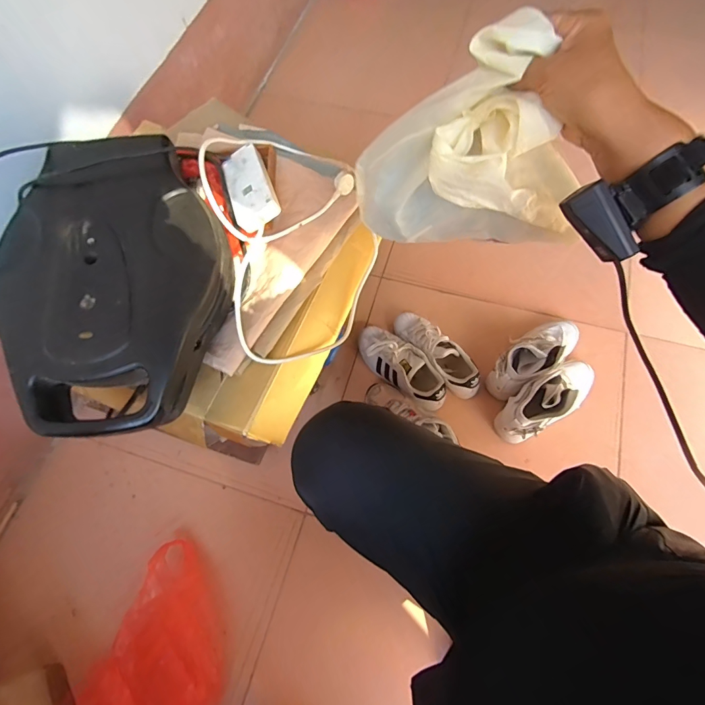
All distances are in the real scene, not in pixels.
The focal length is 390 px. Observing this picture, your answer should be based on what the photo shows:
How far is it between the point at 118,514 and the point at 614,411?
1.10m

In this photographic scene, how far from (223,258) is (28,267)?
10.63 inches

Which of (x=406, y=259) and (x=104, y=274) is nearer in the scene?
(x=104, y=274)

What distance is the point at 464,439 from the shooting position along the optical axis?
2.864 ft

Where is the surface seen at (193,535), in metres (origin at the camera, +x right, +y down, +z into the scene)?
(-0.325, 0.375, 0.790)

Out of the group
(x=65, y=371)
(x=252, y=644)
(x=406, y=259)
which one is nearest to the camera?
(x=65, y=371)

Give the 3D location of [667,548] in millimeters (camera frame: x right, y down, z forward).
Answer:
(304, 189, 372)

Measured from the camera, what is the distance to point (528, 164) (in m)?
0.41

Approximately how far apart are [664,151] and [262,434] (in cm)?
56.7

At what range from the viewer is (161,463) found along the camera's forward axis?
862 mm

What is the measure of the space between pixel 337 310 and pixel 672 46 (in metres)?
1.55

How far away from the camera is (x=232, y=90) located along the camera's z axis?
117.3 centimetres

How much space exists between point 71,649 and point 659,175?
1129 mm

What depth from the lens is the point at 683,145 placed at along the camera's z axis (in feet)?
0.92

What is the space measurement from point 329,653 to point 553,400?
25.47 inches

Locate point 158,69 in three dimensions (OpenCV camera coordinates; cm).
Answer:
(-44.9, -65.5, 89.2)

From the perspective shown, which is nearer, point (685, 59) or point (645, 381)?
point (645, 381)

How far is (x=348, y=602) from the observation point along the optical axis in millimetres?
768

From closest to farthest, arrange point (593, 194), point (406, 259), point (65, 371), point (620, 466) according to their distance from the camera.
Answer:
point (593, 194), point (65, 371), point (620, 466), point (406, 259)

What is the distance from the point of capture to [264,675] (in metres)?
0.71

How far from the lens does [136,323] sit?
0.53m

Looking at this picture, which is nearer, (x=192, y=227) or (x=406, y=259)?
(x=192, y=227)

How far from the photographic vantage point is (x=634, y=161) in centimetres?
30.1
